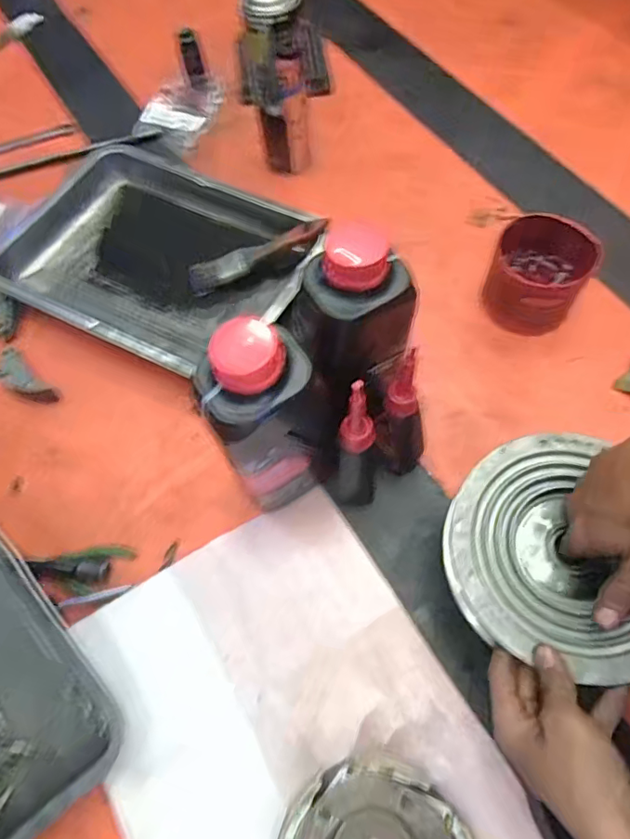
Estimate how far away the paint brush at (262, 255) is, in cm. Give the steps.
Opposite edges: (189, 283), (326, 228)
True span across the view ≈ 17.4 cm
Span in the image = √((326 - 189)² + (283 - 228)²) = 148 px
Focal length ≈ 530 px
Distance from the camera = focal length · true span / span in the image = 530 · 17.4 / 148 = 62.3 cm
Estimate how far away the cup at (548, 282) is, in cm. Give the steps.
Opposite edges: (569, 220), (502, 328)
True span across the view ≈ 13.6 cm
Span in the image = √((569 - 502)² + (328 - 220)²) = 127 px
Distance from the camera = focal length · true span / span in the image = 530 · 13.6 / 127 = 56.8 cm
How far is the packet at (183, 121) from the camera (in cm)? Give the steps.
Opposite edges: (211, 77), (172, 152)
True span across the view ≈ 12.2 cm
Span in the image = √((211 - 172)² + (152 - 77)²) = 85 px
Distance from the camera = focal length · true span / span in the image = 530 · 12.2 / 85 = 76.1 cm
